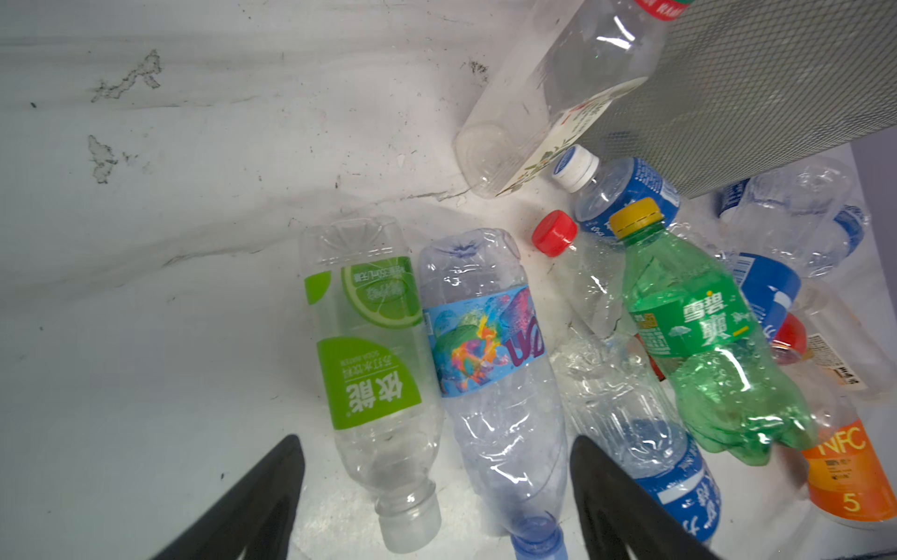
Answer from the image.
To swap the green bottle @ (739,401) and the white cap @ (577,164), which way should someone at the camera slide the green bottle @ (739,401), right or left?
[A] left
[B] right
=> A
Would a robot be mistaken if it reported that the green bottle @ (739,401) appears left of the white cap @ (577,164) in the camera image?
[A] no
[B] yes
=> B
